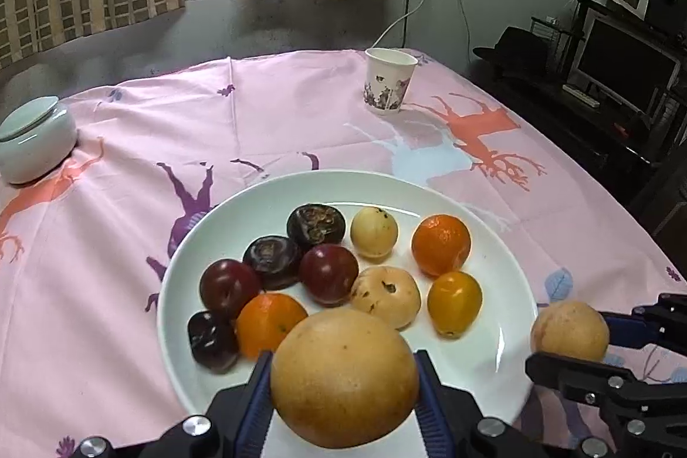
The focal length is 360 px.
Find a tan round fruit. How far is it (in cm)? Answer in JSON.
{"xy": [344, 374], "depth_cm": 9.5}
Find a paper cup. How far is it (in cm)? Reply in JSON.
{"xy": [389, 70], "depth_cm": 41.0}
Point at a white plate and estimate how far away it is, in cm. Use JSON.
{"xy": [484, 360], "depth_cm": 22.7}
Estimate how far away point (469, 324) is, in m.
0.228
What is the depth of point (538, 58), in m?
0.974
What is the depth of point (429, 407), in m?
0.092
